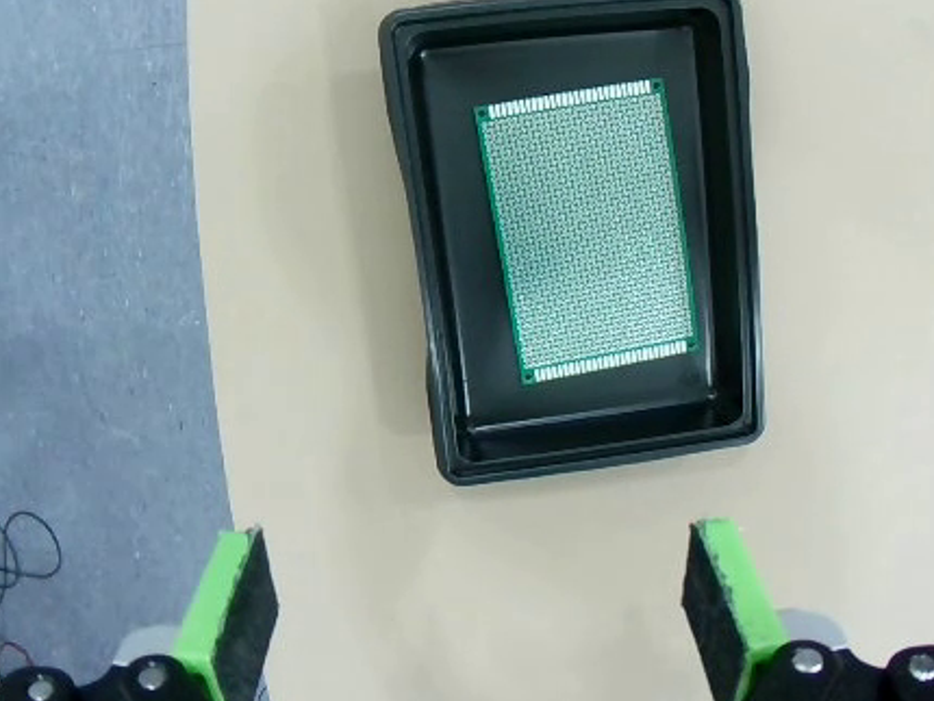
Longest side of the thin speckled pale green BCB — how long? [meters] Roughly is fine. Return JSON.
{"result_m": 0.12}
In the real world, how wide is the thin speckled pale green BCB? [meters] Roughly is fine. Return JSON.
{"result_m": 0.08}
